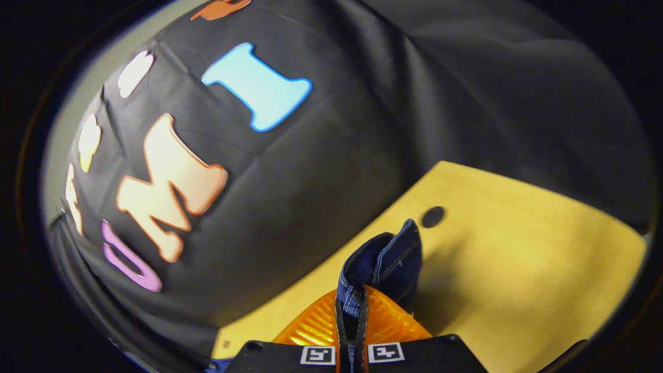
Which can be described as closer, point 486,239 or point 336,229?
point 486,239

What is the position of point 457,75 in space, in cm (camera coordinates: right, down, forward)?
(35.4, -38.1, 43.1)

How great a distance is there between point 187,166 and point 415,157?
0.579 metres

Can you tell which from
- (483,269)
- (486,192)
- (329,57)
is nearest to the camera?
(483,269)

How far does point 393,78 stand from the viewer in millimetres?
434

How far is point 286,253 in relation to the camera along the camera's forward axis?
1.614ft

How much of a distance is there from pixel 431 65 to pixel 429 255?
542 mm

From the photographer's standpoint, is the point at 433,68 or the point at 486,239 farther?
the point at 433,68

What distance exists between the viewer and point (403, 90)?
0.449 m

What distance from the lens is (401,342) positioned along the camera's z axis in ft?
0.197

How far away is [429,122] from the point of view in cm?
46.4

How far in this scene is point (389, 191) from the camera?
480 millimetres

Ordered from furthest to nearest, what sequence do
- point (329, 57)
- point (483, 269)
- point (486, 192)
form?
point (329, 57) > point (486, 192) > point (483, 269)

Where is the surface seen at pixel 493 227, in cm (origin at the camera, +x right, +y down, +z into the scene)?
(19.1, 5.3, 18.2)

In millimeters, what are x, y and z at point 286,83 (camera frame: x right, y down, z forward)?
(-104, -261, 399)

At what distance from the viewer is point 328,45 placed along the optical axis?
1.221 ft

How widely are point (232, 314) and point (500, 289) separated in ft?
2.534

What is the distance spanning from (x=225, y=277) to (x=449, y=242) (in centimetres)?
58.6

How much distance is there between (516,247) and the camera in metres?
0.140

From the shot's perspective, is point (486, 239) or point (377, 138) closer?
point (486, 239)

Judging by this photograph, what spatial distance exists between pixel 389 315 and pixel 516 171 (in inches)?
29.36

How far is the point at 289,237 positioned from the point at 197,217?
256 millimetres

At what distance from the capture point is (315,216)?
47.6 cm
